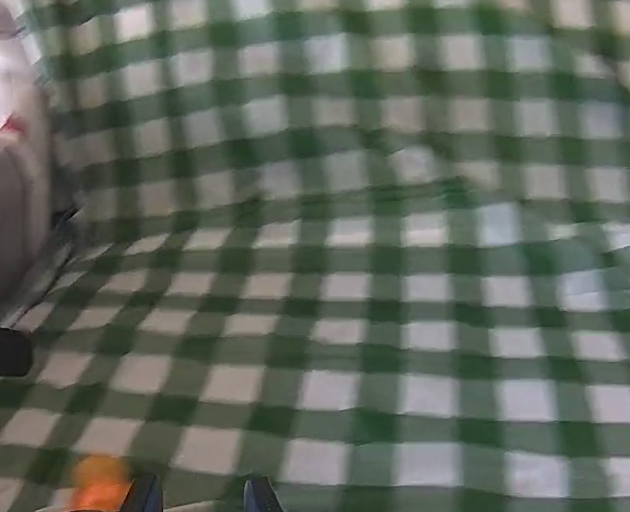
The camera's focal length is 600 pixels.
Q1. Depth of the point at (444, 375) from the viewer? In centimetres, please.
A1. About 36.7 cm.

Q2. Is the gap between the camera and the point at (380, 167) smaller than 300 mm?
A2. No.

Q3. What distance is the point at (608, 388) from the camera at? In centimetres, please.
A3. About 34.7 cm.

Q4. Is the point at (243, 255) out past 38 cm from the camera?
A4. Yes.

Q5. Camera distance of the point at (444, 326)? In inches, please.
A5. About 16.1 in.

